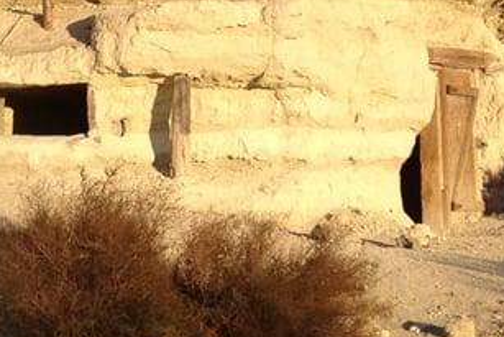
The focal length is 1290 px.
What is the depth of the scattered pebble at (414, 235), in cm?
1127.3
